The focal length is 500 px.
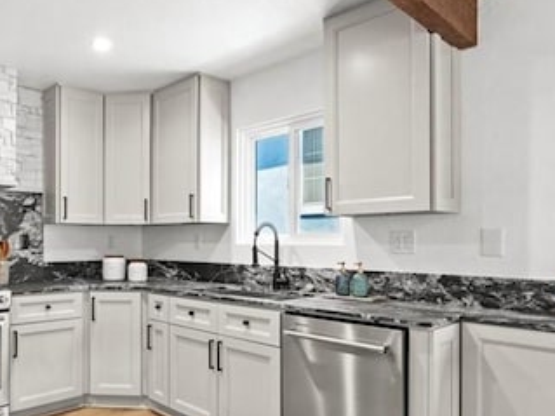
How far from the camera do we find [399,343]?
2229 millimetres

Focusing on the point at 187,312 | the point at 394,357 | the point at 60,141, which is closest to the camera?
the point at 394,357

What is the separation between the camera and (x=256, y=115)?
3.81 metres

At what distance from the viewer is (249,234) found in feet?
12.5

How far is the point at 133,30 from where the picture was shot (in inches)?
116

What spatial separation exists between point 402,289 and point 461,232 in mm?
440

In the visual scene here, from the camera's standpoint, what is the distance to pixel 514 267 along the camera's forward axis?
8.58 ft

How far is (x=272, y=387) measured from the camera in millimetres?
2714

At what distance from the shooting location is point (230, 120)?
397cm

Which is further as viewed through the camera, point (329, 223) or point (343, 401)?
point (329, 223)

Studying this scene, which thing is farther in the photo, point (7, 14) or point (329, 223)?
point (329, 223)

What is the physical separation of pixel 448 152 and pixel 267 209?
144 cm

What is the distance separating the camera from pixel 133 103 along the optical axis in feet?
13.4

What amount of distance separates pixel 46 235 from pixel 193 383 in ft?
6.08

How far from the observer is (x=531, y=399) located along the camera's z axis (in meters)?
2.18

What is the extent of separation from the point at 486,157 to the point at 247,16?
1449mm

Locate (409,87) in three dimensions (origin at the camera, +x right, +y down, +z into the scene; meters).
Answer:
(0.62, -0.58, 2.70)

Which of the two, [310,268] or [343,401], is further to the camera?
[310,268]

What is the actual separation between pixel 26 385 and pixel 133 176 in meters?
1.83

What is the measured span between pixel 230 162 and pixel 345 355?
1.97 meters

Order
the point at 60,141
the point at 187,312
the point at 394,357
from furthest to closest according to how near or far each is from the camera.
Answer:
the point at 60,141
the point at 187,312
the point at 394,357

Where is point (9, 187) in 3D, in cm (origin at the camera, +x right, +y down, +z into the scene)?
(-202, -17, 347)

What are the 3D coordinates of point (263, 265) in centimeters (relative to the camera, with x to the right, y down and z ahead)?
(-12, 42, 364)
